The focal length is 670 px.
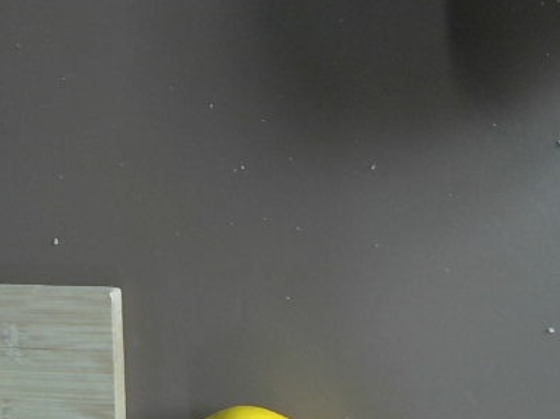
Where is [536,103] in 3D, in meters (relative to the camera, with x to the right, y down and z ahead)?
(0.135, -0.057, 0.363)

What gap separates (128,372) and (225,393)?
59 mm

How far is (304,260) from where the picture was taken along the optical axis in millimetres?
383

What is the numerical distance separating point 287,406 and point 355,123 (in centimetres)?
16.5

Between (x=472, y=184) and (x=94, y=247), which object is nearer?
(x=472, y=184)

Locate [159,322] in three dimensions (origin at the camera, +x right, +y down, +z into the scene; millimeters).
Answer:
(-71, 67, 395)

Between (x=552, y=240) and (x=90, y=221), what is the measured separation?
25.8 cm

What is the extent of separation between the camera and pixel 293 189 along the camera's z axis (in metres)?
0.38

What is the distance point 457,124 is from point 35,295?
0.26 metres

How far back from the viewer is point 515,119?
14.35 inches

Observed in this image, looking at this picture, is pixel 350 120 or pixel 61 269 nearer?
pixel 350 120

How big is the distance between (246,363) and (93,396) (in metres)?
0.09

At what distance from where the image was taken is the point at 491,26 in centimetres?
36.1

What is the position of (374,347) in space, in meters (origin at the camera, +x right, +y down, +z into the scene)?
(0.052, 0.076, 0.384)

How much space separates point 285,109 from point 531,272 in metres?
0.16

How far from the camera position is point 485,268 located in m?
0.37

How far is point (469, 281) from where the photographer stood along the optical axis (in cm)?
37.5

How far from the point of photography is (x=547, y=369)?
37.5 cm

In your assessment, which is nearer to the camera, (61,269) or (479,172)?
(479,172)

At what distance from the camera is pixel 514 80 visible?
1.189 feet

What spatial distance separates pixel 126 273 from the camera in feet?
1.29
